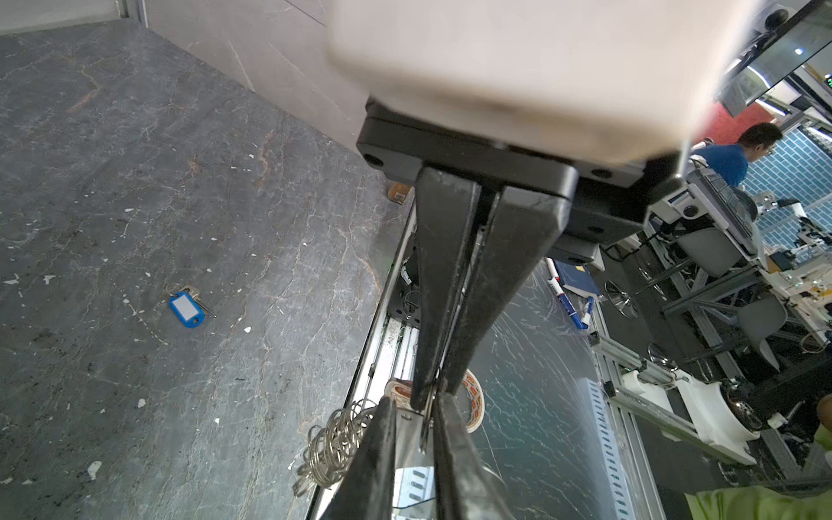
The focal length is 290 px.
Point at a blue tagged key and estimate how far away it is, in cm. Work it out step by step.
Position in the image: (189, 313)
Edge pixels: (175, 294), (198, 325)
Apparent span = sqrt((198 - 175)**2 + (325 - 294)**2) = 39 px
Actual span ~ 4.7 cm
Depth = focal length * actual span / apparent span = 290 * 4.7 / 39 = 34.9 cm
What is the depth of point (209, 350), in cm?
34.5
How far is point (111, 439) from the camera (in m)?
0.271
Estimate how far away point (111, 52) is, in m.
0.539
